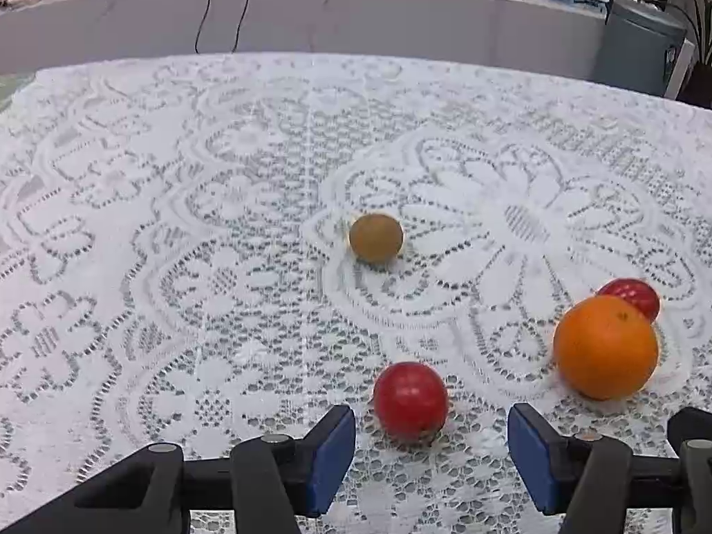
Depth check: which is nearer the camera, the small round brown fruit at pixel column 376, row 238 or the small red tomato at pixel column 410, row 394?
the small red tomato
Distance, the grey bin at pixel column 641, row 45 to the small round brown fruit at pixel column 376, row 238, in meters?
1.439 m
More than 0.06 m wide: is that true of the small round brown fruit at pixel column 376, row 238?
nope
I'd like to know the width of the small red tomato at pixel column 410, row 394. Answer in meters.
0.028 m
